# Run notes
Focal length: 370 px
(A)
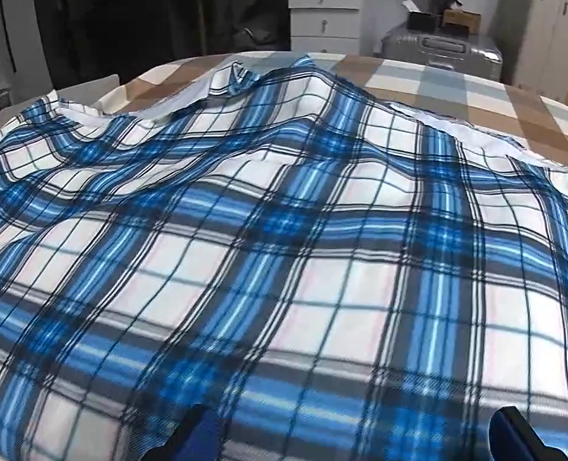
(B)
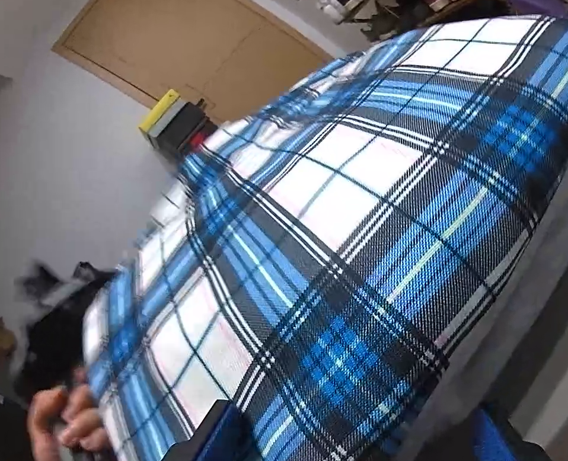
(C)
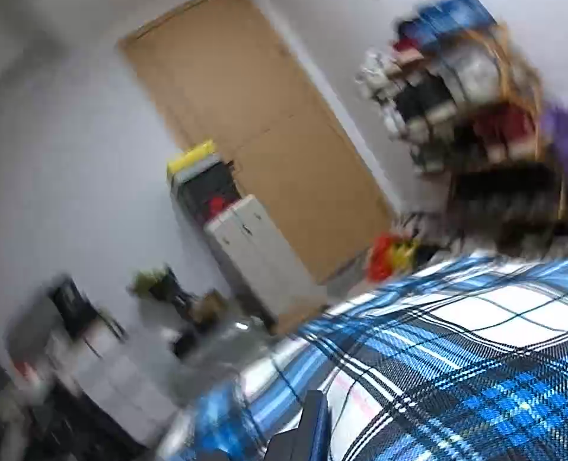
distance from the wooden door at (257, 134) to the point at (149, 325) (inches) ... 47.9
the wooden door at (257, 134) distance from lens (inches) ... 80.9
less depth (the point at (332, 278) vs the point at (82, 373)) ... point at (82, 373)
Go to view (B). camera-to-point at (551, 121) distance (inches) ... 3.5
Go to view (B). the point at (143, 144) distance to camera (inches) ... 76.9
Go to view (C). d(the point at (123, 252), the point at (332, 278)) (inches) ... 48.5
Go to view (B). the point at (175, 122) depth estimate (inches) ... 65.9
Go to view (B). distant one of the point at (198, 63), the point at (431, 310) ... point at (198, 63)
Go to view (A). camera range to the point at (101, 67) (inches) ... 73.3
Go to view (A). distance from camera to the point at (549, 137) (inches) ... 12.9
